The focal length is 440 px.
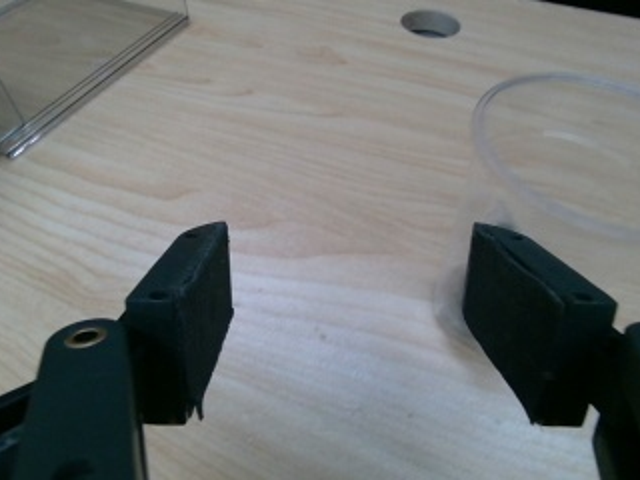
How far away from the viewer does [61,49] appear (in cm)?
25.4

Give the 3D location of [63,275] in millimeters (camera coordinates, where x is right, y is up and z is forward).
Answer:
(-120, -16, 200)

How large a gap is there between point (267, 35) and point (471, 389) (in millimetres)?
298

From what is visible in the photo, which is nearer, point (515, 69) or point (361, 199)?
point (361, 199)

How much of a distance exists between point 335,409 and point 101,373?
12.4 cm

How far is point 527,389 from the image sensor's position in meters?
0.079

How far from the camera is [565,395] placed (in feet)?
0.246

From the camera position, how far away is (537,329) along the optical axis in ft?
0.251

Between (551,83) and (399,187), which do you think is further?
(399,187)

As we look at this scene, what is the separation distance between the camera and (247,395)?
0.169 metres

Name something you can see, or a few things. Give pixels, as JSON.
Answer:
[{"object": "cup", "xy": [599, 167]}]

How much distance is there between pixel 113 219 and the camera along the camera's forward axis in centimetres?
22.2

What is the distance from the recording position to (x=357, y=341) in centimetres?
18.5

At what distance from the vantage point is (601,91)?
5.49 inches

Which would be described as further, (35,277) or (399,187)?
(399,187)

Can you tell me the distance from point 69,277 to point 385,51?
0.270 metres

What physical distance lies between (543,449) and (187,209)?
191 millimetres

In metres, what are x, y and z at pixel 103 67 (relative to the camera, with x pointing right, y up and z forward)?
(-0.145, 0.116, 0.286)
